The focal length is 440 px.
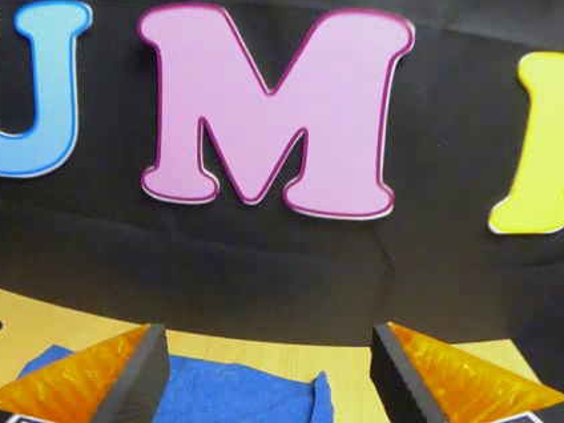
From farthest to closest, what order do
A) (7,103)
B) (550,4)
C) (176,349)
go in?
(176,349), (7,103), (550,4)

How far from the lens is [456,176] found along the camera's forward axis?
1.846 ft

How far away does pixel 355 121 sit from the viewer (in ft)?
1.743

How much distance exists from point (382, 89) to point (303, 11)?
15.1 cm

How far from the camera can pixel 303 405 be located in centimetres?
56.7

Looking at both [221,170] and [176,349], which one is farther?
[176,349]

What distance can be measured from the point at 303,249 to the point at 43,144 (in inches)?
17.37

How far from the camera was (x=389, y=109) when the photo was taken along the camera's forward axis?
0.525 metres

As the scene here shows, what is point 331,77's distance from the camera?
0.508 metres

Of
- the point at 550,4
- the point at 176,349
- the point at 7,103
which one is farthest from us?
the point at 176,349

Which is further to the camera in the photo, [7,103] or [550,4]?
[7,103]

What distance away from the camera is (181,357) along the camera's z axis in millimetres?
667

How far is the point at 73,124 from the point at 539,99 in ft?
2.233

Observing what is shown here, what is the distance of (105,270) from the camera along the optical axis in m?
0.694

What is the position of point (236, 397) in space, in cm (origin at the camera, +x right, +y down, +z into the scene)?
(-6.1, 31.7, 58.0)

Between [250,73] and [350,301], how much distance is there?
42.8 cm

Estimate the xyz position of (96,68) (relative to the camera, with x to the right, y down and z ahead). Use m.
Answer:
(-0.262, -0.222, 0.527)

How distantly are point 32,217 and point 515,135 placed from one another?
783mm

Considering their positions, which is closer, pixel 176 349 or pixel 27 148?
pixel 27 148

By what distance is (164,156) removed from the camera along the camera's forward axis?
0.575m

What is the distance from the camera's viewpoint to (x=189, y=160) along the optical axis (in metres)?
0.573

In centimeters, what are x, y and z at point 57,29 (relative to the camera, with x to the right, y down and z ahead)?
(-32.4, -28.8, 50.0)

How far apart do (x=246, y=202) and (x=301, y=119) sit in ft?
0.511
